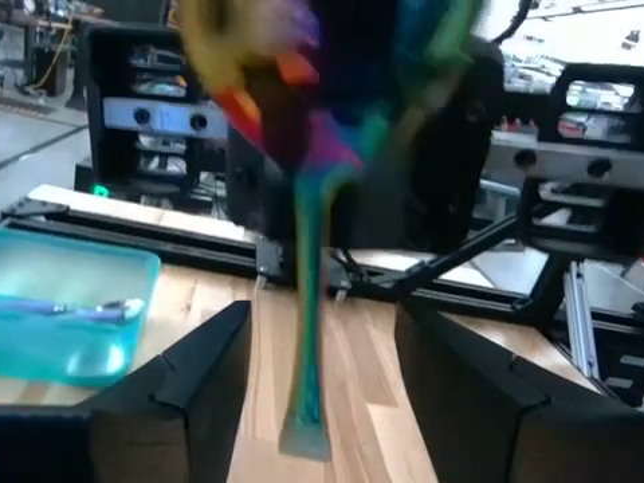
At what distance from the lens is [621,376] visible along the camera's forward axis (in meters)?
0.694

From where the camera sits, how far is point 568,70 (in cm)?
13.5

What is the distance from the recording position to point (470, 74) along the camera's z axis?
0.117m

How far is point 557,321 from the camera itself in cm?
64.3

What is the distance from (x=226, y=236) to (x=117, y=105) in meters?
0.490

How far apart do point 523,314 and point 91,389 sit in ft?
1.870

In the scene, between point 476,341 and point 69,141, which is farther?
point 69,141

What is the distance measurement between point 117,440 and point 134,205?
0.674 metres

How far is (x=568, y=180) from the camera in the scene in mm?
139

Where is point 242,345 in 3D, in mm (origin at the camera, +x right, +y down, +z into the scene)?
(-17, 22, 89)

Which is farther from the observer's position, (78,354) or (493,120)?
(78,354)

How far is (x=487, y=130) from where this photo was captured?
0.400 feet

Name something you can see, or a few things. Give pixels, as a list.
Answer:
- blue-handled spoon (59,307)

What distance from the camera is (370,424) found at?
38.1cm

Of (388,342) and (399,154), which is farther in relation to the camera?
(388,342)

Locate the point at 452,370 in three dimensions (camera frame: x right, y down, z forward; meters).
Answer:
(0.023, 0.023, 0.079)

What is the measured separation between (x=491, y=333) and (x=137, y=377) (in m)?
0.608

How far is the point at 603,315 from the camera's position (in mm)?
718
